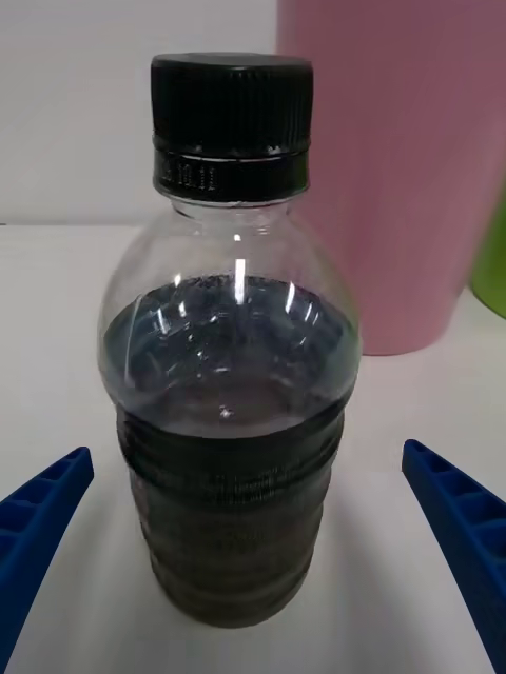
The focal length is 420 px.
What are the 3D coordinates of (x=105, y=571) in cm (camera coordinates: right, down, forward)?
(-6.1, 9.7, 17.1)

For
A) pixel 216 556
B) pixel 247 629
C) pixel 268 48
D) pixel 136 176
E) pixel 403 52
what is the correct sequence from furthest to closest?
pixel 136 176 > pixel 268 48 > pixel 403 52 > pixel 247 629 > pixel 216 556

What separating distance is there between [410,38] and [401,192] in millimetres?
68

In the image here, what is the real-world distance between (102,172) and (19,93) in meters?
0.099

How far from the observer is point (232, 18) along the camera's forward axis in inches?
14.20

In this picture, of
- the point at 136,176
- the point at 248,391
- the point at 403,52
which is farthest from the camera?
the point at 136,176

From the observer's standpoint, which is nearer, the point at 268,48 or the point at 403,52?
the point at 403,52

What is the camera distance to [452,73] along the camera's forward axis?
184 mm

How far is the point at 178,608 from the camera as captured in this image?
6.25 inches

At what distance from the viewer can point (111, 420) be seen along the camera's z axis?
241 mm

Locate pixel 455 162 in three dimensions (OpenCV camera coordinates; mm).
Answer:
(104, -90, 210)

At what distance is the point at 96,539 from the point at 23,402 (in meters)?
0.111

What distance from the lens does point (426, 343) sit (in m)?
0.297

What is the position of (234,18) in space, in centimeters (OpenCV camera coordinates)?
(-1.5, -28.2, 36.1)

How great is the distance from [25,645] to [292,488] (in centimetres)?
12.5

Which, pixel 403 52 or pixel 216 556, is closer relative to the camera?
pixel 216 556

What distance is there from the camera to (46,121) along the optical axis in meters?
0.415

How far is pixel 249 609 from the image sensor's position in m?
0.145

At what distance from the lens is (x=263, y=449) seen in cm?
9.3

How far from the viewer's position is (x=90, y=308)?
34.1 cm

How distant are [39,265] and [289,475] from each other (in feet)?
1.249

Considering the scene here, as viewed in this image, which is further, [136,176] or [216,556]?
[136,176]

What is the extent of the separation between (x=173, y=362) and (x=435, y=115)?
18.6cm
